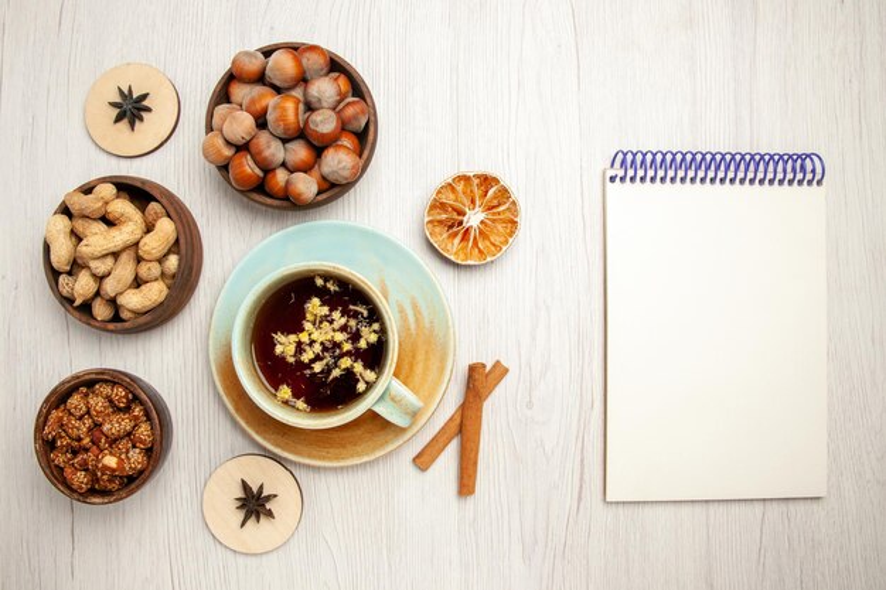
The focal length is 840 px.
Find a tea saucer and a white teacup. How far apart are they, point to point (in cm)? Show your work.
Tea saucer: at (411, 328), depth ≈ 50.9 cm
White teacup: at (371, 399), depth ≈ 45.6 cm
Gap in the image plane ≈ 4.1 cm
Depth gap = 50.9 - 45.6 = 5.3 cm
Distance = √(gap in the image plane² + depth gap²) = √(4.1² + 5.3²) = 6.7 cm
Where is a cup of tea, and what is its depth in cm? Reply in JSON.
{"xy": [320, 348], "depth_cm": 48.9}
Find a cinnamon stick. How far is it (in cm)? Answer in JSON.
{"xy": [472, 427], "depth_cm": 52.7}
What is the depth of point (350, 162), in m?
0.487
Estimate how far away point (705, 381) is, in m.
0.547
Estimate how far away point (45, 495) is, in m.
0.535
